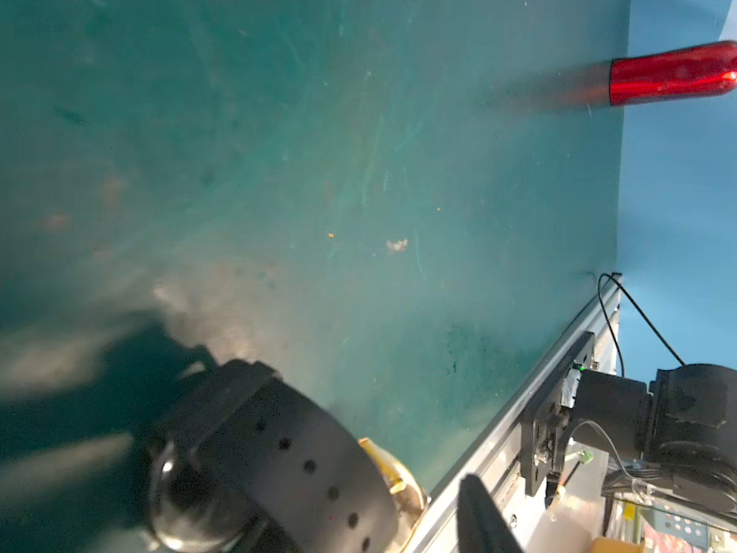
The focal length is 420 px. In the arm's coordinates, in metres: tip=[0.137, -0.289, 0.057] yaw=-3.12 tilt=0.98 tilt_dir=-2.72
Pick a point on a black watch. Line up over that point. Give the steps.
Black watch: pixel (298, 462)
Going straight down, the gripper lands at: (387, 469)
Gap right in the picture ≈ -0.019 m
Gap up in the picture ≈ 0.009 m
Picture right, in the arm's axes = (cos(yaw), sin(yaw)) = (cos(-3.12), sin(-3.12)) = (-1.000, -0.022)
Picture up, in the arm's axes = (-sin(yaw), cos(yaw)) = (0.022, -1.000)
Move = gap right × picture right + gap up × picture up = -0.019 × (-1.000, -0.022) + 0.009 × (0.022, -1.000) = (0.019, -0.009) m
New position = tip + move = (0.137, -0.289) + (0.019, -0.009) = (0.156, -0.298) m
Distance to move = √(0.019² + (-0.009)²) = 0.021 m
Already lined up (within 0.02 m)? 0.021 ≥ 0.02, so no
